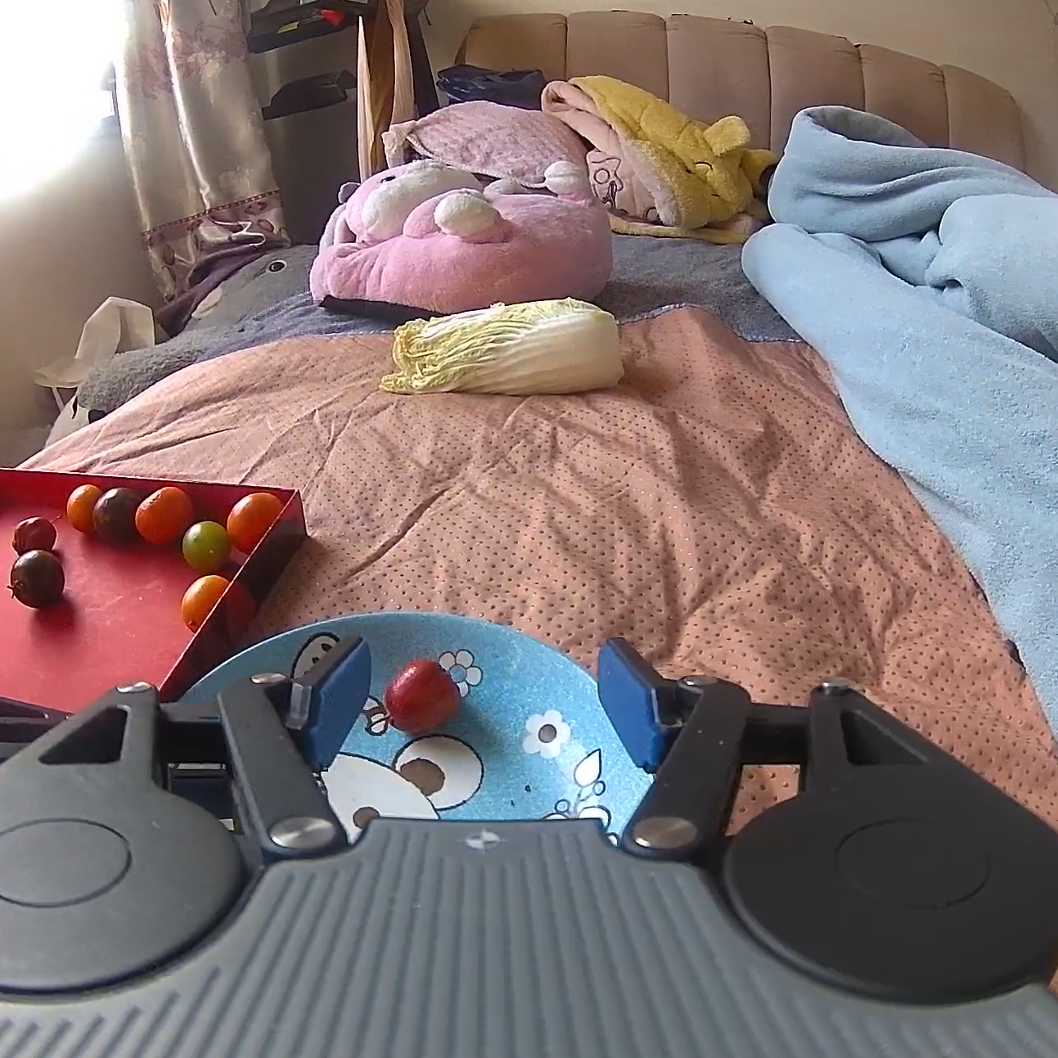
Query: Would the pink plush toy need a longer hook than the small red tomato @ 420,697 to pull it in to the camera?
Result: yes
Query: If the small red tomato @ 420,697 and the pink plush toy swapped places, would the small red tomato @ 420,697 end up farther from the camera than it is now?
Result: yes
Query: A scan reads the image's pixels row by row starting from the top. Which does it reach first, the small red tomato @ 420,697 or the pink plush toy?
Result: the pink plush toy
